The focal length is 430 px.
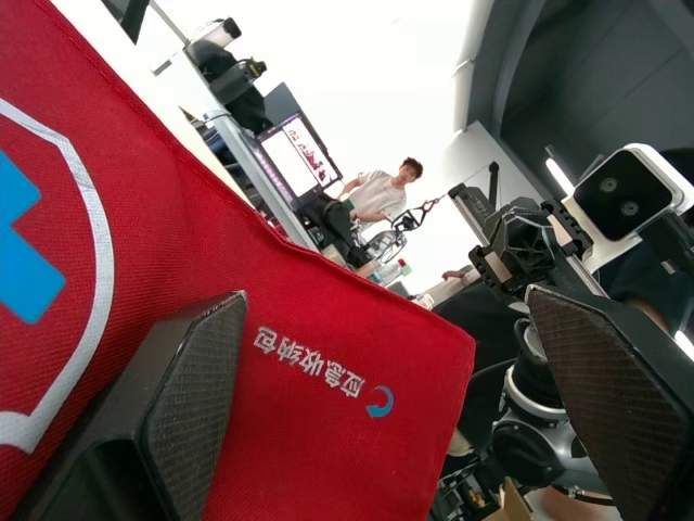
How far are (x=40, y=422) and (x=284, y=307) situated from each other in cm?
5.9

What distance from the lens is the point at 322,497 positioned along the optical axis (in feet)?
0.325

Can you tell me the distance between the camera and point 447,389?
12.1 cm

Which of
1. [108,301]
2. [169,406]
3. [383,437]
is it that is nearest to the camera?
[169,406]

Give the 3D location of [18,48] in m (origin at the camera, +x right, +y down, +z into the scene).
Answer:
(-0.076, -0.049, 0.097)

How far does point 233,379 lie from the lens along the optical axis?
87 mm

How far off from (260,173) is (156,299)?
106.8cm

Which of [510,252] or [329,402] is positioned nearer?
[329,402]

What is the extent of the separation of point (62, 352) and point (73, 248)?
0.064 feet

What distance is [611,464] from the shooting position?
7.1 centimetres

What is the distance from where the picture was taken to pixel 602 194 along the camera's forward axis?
0.234m

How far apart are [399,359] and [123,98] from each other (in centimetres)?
10.2

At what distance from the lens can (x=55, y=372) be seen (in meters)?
0.073

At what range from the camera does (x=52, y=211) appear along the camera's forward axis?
8.4 cm

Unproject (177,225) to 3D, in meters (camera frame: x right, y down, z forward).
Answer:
(-0.044, -0.009, 0.108)

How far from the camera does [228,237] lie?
117 mm

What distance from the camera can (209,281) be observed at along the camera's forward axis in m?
0.110

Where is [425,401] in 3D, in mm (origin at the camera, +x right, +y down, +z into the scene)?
(21, 39, 118)

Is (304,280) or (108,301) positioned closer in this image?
(108,301)

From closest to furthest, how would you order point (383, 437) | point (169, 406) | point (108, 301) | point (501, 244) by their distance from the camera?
1. point (169, 406)
2. point (108, 301)
3. point (383, 437)
4. point (501, 244)

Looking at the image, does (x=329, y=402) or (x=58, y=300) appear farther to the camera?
(x=329, y=402)

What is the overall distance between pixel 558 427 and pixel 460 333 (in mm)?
254
